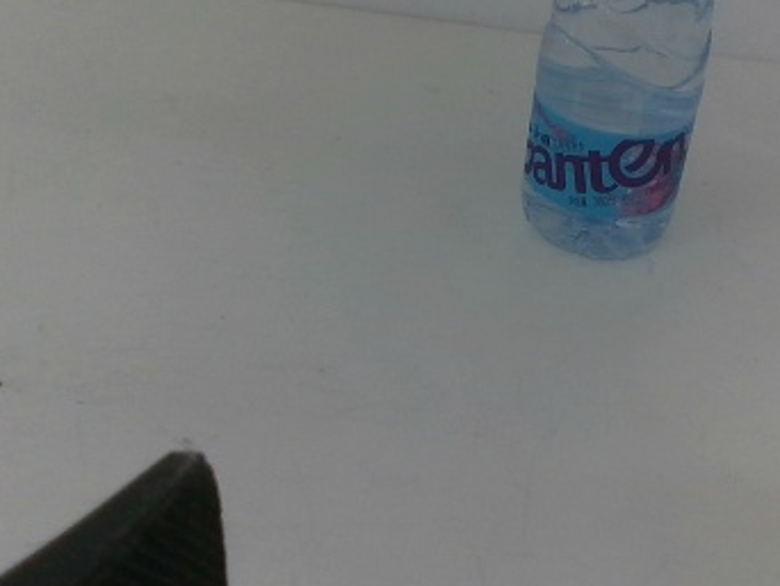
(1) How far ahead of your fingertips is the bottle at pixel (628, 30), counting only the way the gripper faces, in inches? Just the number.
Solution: 11.3
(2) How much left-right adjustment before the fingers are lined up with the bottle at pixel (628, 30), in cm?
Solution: right: 4.7
